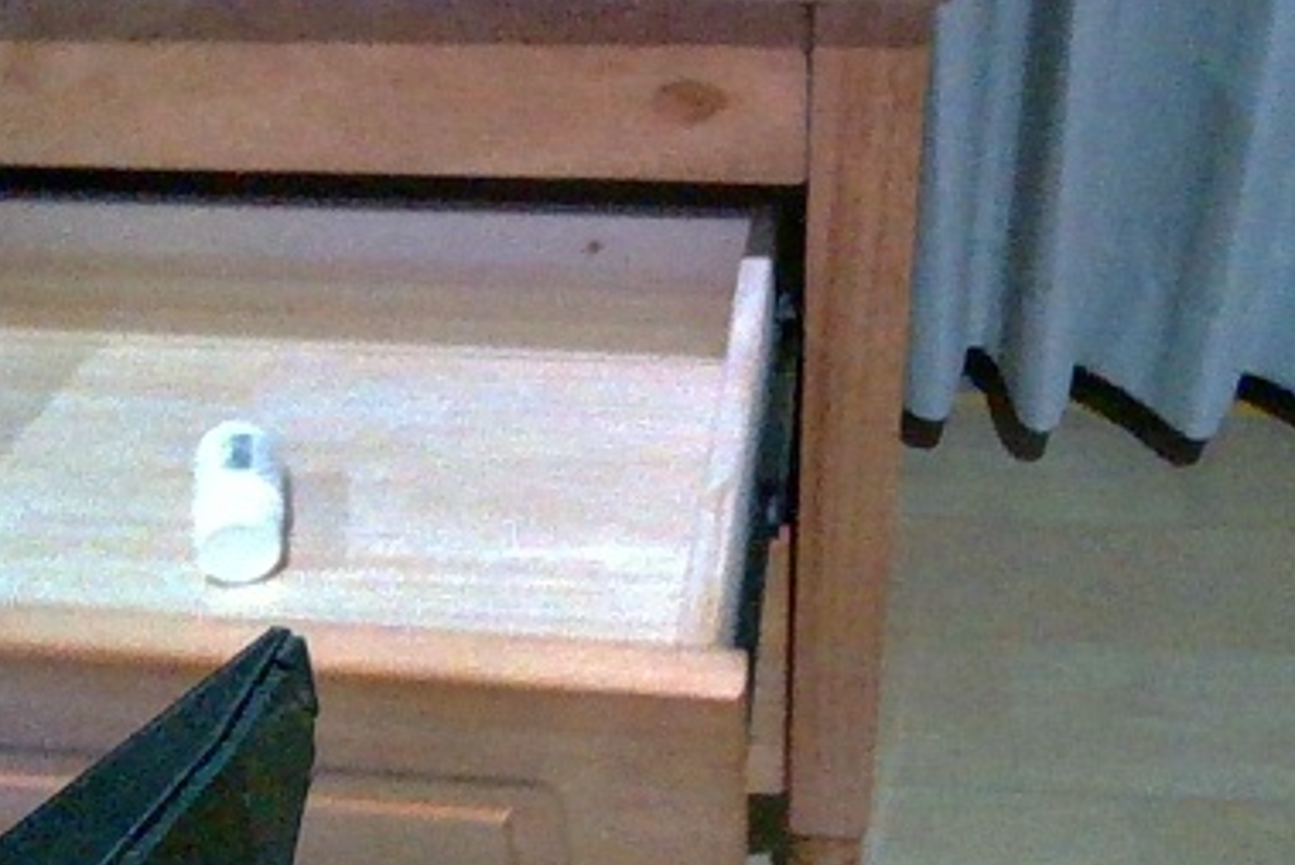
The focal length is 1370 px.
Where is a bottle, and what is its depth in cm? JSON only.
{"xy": [244, 500], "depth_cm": 40.1}
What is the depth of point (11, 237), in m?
0.51
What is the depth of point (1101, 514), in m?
1.01
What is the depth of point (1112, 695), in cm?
84.4
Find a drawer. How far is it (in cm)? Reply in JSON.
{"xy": [510, 808], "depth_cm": 30.5}
